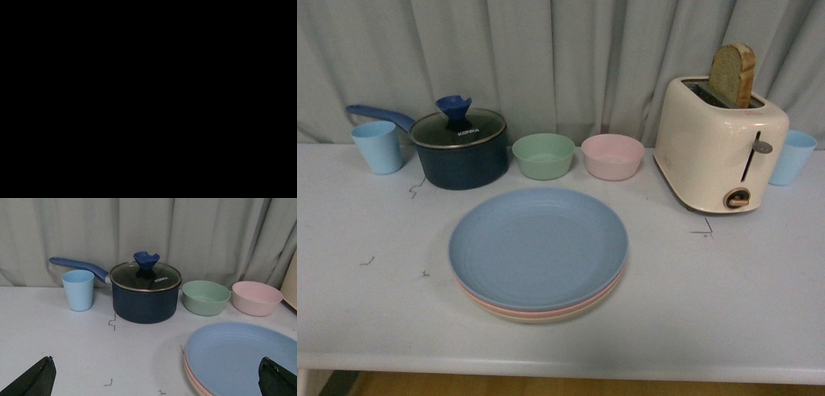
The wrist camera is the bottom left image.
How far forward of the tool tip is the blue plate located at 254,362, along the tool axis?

It's 27.1 centimetres.

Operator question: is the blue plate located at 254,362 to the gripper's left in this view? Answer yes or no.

no

